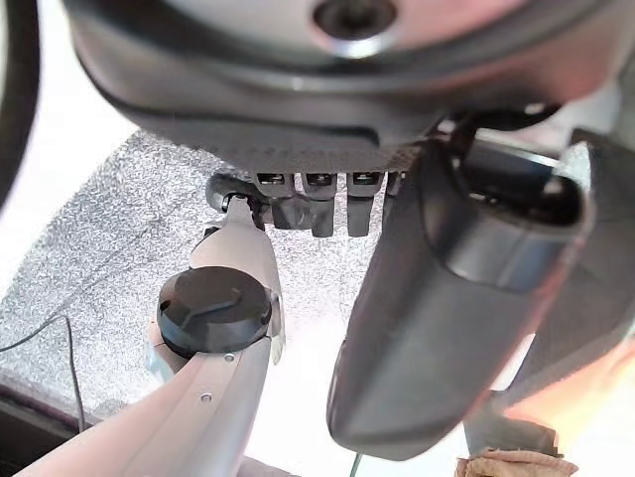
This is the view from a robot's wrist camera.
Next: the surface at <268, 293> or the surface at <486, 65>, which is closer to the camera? The surface at <486, 65>.
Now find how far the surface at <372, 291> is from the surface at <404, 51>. ~5.3 cm.
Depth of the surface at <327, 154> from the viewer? ~7.5 cm.
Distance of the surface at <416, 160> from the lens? ~6.7 cm.
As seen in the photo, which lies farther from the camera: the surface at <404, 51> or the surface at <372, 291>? The surface at <372, 291>.
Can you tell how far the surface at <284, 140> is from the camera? ~6.8 cm.
